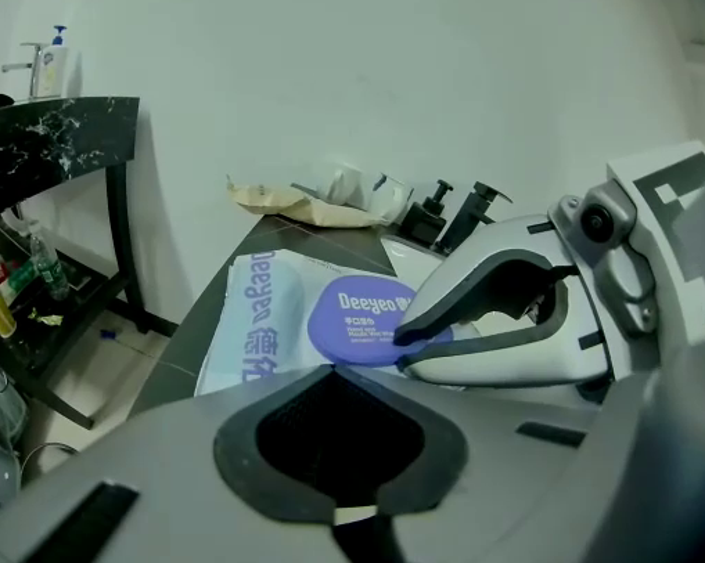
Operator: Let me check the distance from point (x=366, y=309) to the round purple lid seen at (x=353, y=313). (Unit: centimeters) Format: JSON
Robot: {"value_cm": 1.0}
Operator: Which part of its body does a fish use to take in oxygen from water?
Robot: A fish uses its gills to take in oxygen from water.
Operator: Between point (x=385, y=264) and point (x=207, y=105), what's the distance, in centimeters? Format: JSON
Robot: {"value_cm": 49.6}
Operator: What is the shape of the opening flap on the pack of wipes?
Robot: The flap has a rounded, roughly oval shape.
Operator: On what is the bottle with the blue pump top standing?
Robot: It is standing on the black marble-patterned surface at the left, beside the tap.
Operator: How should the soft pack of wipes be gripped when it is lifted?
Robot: Gently but securely, without squeezing hard.
